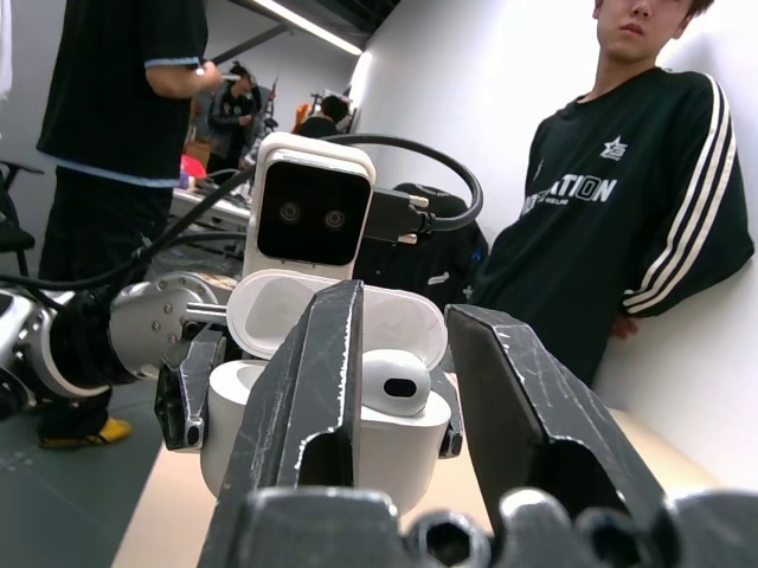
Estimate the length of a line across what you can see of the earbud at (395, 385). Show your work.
Actual size: about 1.6 cm
Endpoints: (395, 415), (397, 350)
Apparent size = sqrt((397 - 395)^2 + (415 - 350)^2) = 65 px
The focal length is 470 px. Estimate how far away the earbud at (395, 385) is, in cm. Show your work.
Distance = focal length * actual size / apparent size = 470 * 1.6 / 65 = 11.6 cm
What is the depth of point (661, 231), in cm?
84.7
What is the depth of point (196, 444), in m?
0.12
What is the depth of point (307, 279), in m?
0.17
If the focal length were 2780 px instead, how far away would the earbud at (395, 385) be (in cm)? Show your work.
Distance = focal length * actual size / apparent size = 2780 * 1.6 / 65 = 68.4 cm
